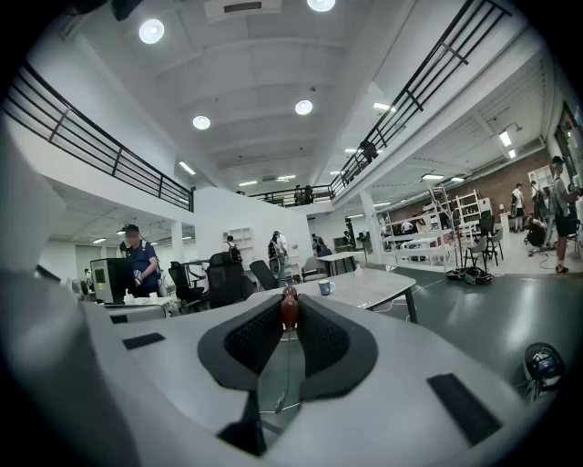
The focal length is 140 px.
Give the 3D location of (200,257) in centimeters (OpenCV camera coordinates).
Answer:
(-300.6, 88.7, 401.9)

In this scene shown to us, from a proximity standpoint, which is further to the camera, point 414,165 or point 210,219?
point 210,219

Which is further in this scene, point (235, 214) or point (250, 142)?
point (250, 142)

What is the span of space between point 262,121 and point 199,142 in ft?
9.772

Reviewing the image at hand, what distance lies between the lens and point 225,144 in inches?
212.09

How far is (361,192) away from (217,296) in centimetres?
434.0

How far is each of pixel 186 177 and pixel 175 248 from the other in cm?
492.4

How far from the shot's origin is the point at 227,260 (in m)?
1.514

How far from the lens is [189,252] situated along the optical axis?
18.891 feet

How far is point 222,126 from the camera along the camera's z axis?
14.556ft

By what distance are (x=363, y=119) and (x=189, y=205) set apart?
7.585 meters

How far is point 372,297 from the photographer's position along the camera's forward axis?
0.666 metres

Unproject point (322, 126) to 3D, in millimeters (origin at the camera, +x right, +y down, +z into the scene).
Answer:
(1302, -4556, 5112)

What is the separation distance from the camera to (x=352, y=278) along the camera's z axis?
104.0 cm

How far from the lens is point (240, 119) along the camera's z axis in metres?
4.339

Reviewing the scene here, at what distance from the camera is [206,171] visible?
5.942 meters

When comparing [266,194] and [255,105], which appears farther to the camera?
[266,194]
